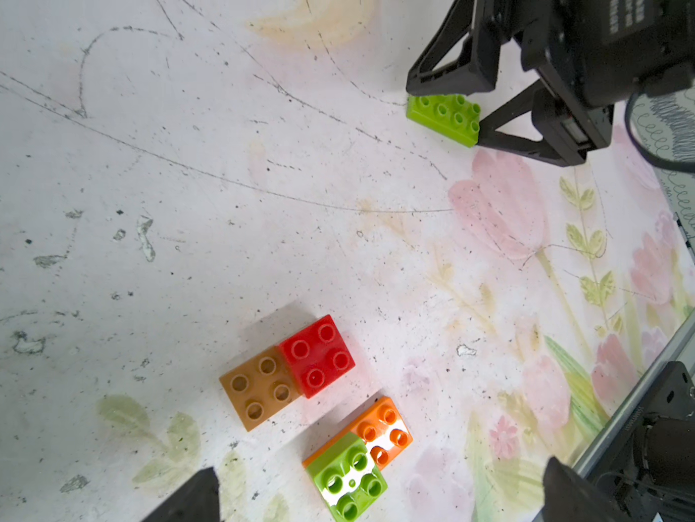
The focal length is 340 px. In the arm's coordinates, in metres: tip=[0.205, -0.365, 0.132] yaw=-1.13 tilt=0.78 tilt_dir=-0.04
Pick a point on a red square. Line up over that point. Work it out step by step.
Red square: at (317, 357)
Spot straight below the gripper: (298, 427)
Gap right in the image ≈ 0.003 m
Gap up in the image ≈ 0.037 m
Image right, in the arm's axes = (cos(yaw), sin(yaw)) = (cos(-1.13), sin(-1.13)) = (0.427, -0.904)
Image up, in the arm's axes = (-sin(yaw), cos(yaw)) = (0.904, 0.427)
Move = gap right × image right + gap up × image up = 0.003 × (0.427, -0.904) + 0.037 × (0.904, 0.427) = (0.035, 0.013) m
New position = tip + move = (0.205, -0.365) + (0.035, 0.013) = (0.240, -0.352) m
Length of the move = √(0.035² + 0.013²) = 0.037 m
Already lined up (within 0.02 m)? 0.037 ≥ 0.02, so no
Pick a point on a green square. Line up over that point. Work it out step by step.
Green square: at (345, 473)
Spot straight below the gripper: (298, 427)
Gap right in the image ≈ 0.021 m
Gap up in the image ≈ -0.020 m
Image right, in the arm's axes = (cos(yaw), sin(yaw)) = (cos(-1.13), sin(-1.13)) = (0.427, -0.904)
Image up, in the arm's axes = (-sin(yaw), cos(yaw)) = (0.904, 0.427)
Move = gap right × image right + gap up × image up = 0.021 × (0.427, -0.904) + (-0.020) × (0.904, 0.427) = (-0.009, -0.028) m
New position = tip + move = (0.205, -0.365) + (-0.009, -0.028) = (0.196, -0.393) m
Length of the move = √((-0.009)² + (-0.028)²) = 0.029 m
Already lined up (within 0.02 m)? 0.029 ≥ 0.02, so no
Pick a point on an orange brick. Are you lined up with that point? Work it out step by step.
Orange brick: at (260, 388)
Spot straight below the gripper: (298, 427)
Gap right in the image ≈ -0.024 m
Gap up in the image ≈ 0.021 m
Image right, in the arm's axes = (cos(yaw), sin(yaw)) = (cos(-1.13), sin(-1.13)) = (0.427, -0.904)
Image up, in the arm's axes = (-sin(yaw), cos(yaw)) = (0.904, 0.427)
Move = gap right × image right + gap up × image up = -0.024 × (0.427, -0.904) + 0.021 × (0.904, 0.427) = (0.009, 0.031) m
New position = tip + move = (0.205, -0.365) + (0.009, 0.031) = (0.214, -0.334) m
Length of the move = √(0.009² + 0.031²) = 0.032 m
Lined up (within 0.02 m)? 0.032 ≥ 0.02, so no
